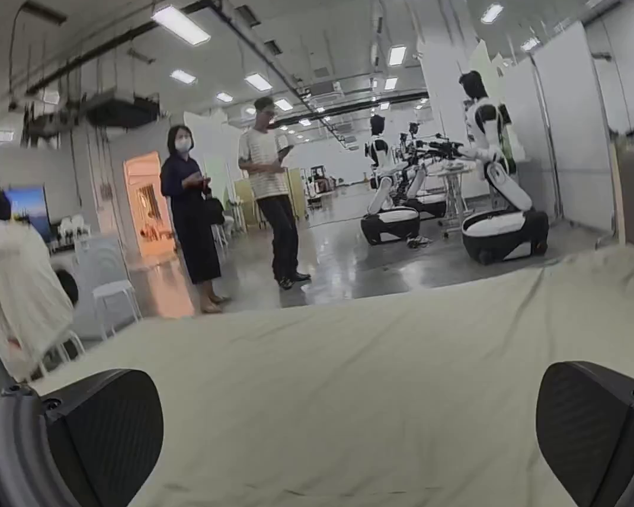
Depth estimate for the spot at (546, 154), please. 292 centimeters
How far is the spot at (359, 321) from where the picture was taken? 98 centimeters
What depth does the camera see the spot at (409, 186) at? 522 centimeters
Where along the depth axis is the spot at (352, 360), counting from the camera? 76 centimeters
Compute the depth of the spot at (605, 119) in camera coordinates. 181 centimeters
Less than 750 centimeters between the lens and the spot at (384, 143)? yes
Need depth of the spot at (515, 1) from the camera. 568 centimeters
Distance from the spot at (546, 154) to the spot at (409, 186)? 249 centimeters
